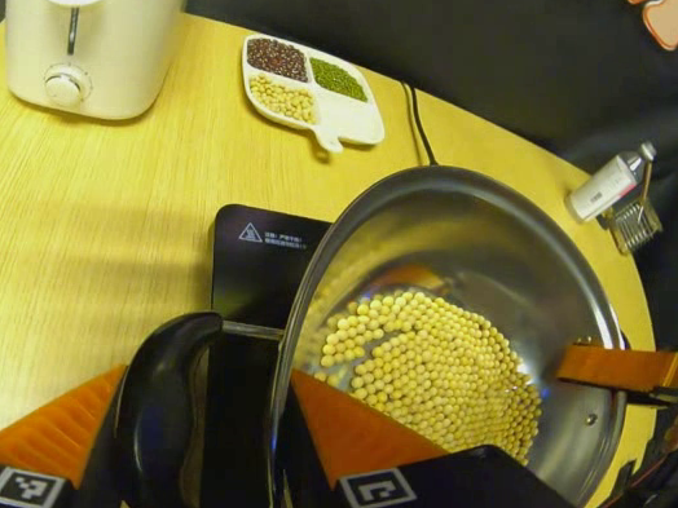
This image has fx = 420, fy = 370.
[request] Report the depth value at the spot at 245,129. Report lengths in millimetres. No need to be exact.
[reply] 325 millimeters.
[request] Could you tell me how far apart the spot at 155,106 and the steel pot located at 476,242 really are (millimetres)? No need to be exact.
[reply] 264 millimeters.
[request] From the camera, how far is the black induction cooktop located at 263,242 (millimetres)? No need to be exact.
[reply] 218 millimeters.
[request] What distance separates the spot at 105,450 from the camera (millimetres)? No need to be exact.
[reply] 86 millimeters.
